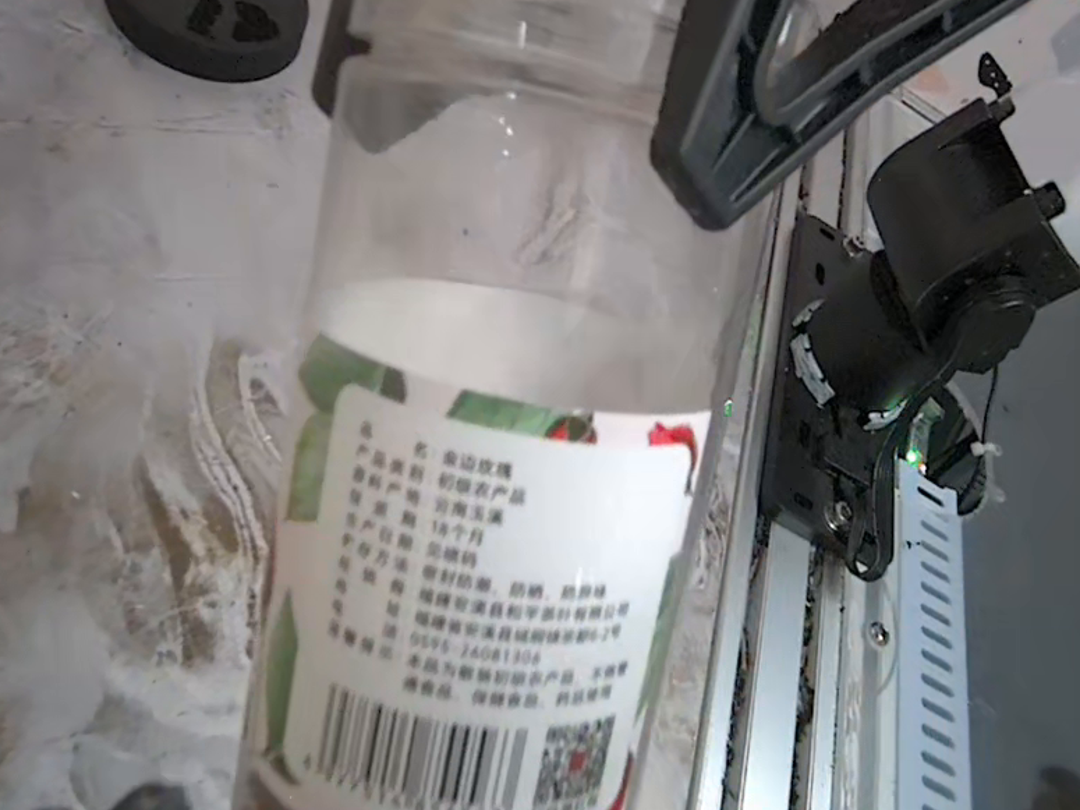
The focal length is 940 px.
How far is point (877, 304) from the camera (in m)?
0.450
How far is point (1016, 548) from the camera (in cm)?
49.7
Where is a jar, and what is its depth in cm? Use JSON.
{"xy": [521, 304], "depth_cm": 11.7}
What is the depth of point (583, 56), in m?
0.115
